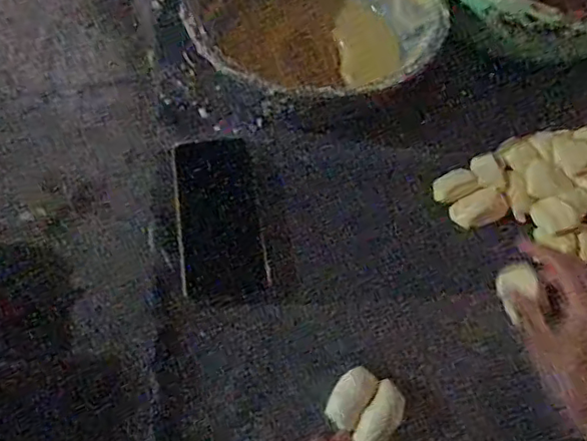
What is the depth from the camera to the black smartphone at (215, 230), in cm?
56.7
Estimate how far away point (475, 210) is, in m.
0.568
